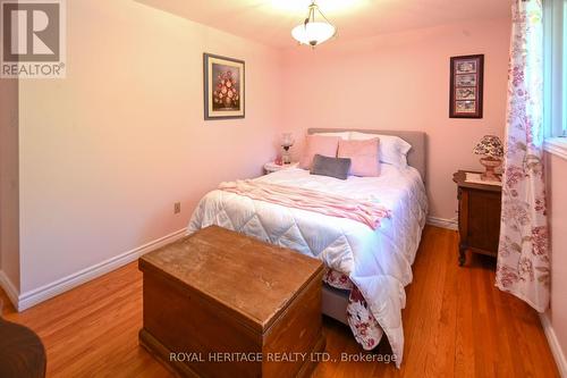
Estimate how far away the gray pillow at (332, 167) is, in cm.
295.6
